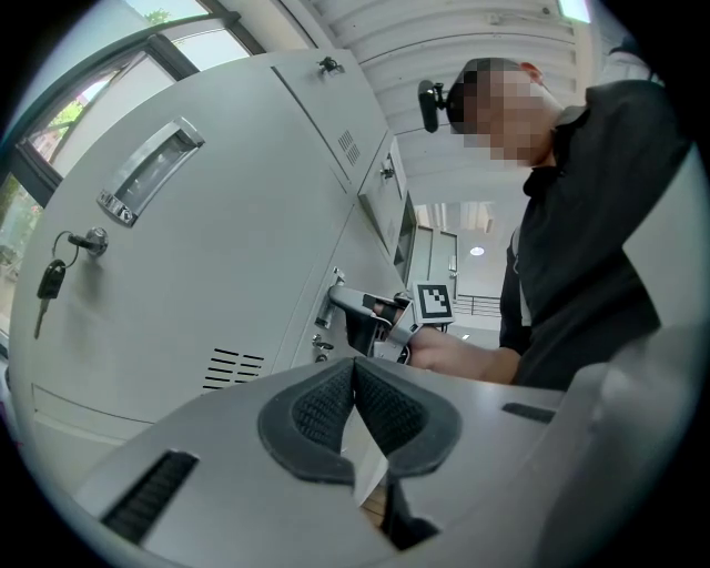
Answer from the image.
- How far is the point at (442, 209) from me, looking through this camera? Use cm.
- 426.5 cm.
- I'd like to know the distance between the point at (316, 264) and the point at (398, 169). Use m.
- 0.582 m.
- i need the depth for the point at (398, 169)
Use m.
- 0.590 m.
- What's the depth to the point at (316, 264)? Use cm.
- 27.3 cm.
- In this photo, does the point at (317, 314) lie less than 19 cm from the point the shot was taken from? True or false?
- False.
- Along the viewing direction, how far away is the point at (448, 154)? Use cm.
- 136.0 cm.
